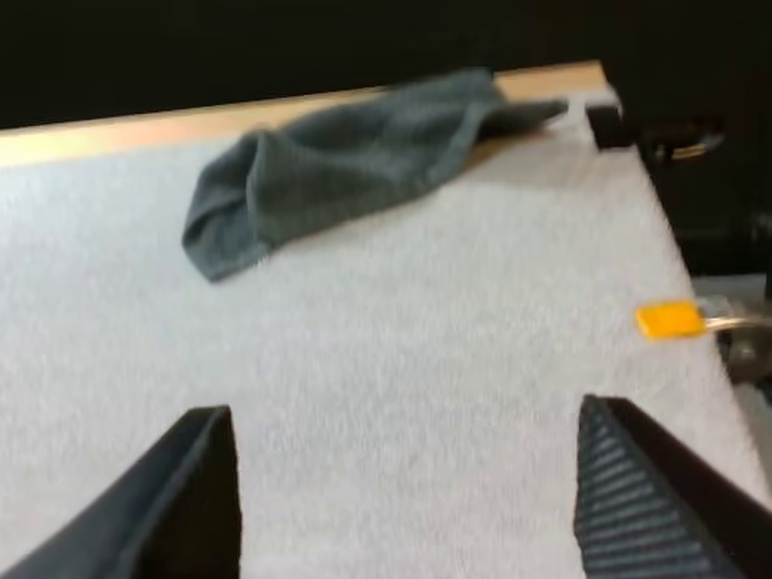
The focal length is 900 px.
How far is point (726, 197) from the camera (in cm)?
123.7
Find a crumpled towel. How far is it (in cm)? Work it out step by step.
Location: (353, 165)
Opposite edges: (184, 228), (502, 94)
Apparent span = sqrt((502 - 184)^2 + (228 - 94)^2) = 345 px
Physical span ≈ 25.9 cm
Depth = focal length * physical span / apparent span = 900 * 25.9 / 345 = 67.6 cm
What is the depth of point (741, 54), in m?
1.10
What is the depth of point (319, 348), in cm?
54.6
